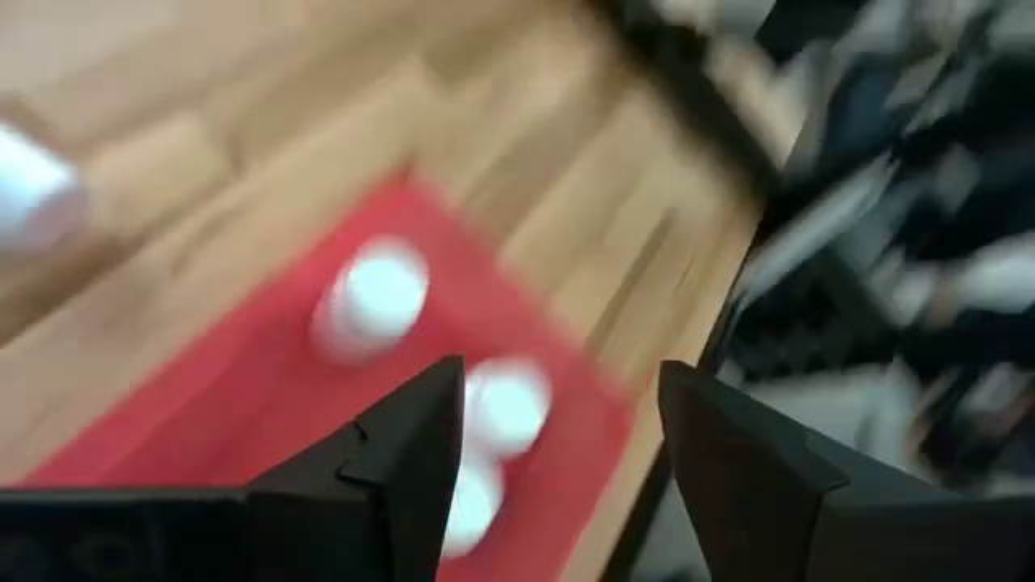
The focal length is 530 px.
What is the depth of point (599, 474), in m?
0.346
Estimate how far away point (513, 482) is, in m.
0.313
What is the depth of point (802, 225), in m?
0.473
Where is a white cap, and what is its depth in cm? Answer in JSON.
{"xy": [41, 193], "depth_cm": 20.3}
